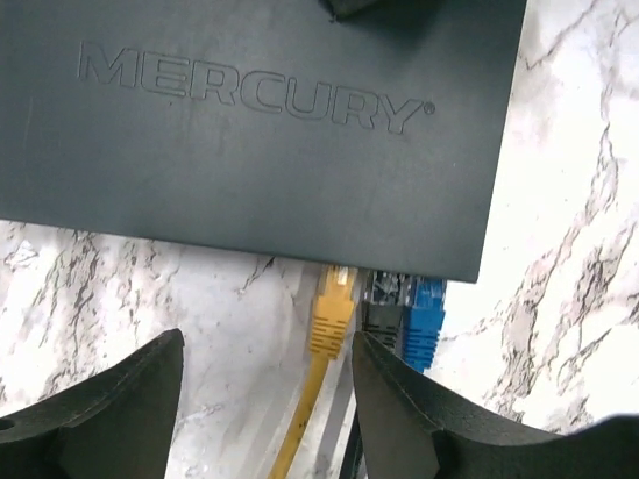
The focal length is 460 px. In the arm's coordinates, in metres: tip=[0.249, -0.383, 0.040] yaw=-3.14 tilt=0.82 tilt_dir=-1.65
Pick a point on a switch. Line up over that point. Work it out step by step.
Switch: pixel (249, 128)
Going straight down, the gripper lands at: (264, 330)
Offset right in the image: about -0.006 m
Offset up in the image: about 0.068 m
Image right, in the arm's axes = (cos(yaw), sin(yaw)) = (cos(-3.14), sin(-3.14)) = (-1.000, -0.002)
Image up, in the arm's axes = (-sin(yaw), cos(yaw)) = (0.002, -1.000)
Move = offset right * image right + offset up * image up = -0.006 * (-1.000, -0.002) + 0.068 * (0.002, -1.000) = (0.006, -0.068) m
Target = tip + move = (0.249, -0.383) + (0.006, -0.068) = (0.255, -0.451) m
Length of the move = sqrt(0.006^2 + (-0.068)^2) = 0.068 m
Lined up already (within 0.02 m)? 0.068 >= 0.02, so no
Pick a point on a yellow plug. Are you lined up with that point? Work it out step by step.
Yellow plug: pixel (331, 316)
Going straight down, the gripper lands at: (264, 330)
Offset right in the image: about 0.023 m
Offset up in the image: about 0.007 m
Image right, in the arm's axes = (cos(yaw), sin(yaw)) = (cos(-3.14), sin(-3.14)) = (-1.000, -0.002)
Image up, in the arm's axes = (-sin(yaw), cos(yaw)) = (0.002, -1.000)
Move = offset right * image right + offset up * image up = 0.023 * (-1.000, -0.002) + 0.007 * (0.002, -1.000) = (-0.023, -0.007) m
Target = tip + move = (0.249, -0.383) + (-0.023, -0.007) = (0.226, -0.390) m
Length of the move = sqrt((-0.023)^2 + (-0.007)^2) = 0.024 m
Lined up (within 0.02 m)? 0.024 >= 0.02, so no
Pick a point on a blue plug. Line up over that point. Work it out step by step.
Blue plug: pixel (421, 320)
Going straight down, the gripper lands at: (264, 330)
Offset right in the image: about 0.055 m
Offset up in the image: about 0.006 m
Image right, in the arm's axes = (cos(yaw), sin(yaw)) = (cos(-3.14), sin(-3.14)) = (-1.000, -0.002)
Image up, in the arm's axes = (-sin(yaw), cos(yaw)) = (0.002, -1.000)
Move = offset right * image right + offset up * image up = 0.055 * (-1.000, -0.002) + 0.006 * (0.002, -1.000) = (-0.055, -0.006) m
Target = tip + move = (0.249, -0.383) + (-0.055, -0.006) = (0.194, -0.389) m
Length of the move = sqrt((-0.055)^2 + (-0.006)^2) = 0.055 m
Lined up already (within 0.02 m)? 0.055 >= 0.02, so no
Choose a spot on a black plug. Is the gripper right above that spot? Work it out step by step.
Black plug: pixel (381, 316)
Going straight down, the gripper lands at: (264, 330)
Offset right in the image: about 0.041 m
Offset up in the image: about 0.007 m
Image right, in the arm's axes = (cos(yaw), sin(yaw)) = (cos(-3.14), sin(-3.14)) = (-1.000, -0.002)
Image up, in the arm's axes = (-sin(yaw), cos(yaw)) = (0.002, -1.000)
Move = offset right * image right + offset up * image up = 0.041 * (-1.000, -0.002) + 0.007 * (0.002, -1.000) = (-0.041, -0.007) m
Target = tip + move = (0.249, -0.383) + (-0.041, -0.007) = (0.208, -0.390) m
Length of the move = sqrt((-0.041)^2 + (-0.007)^2) = 0.042 m
Lined up (within 0.02 m)? 0.042 >= 0.02, so no
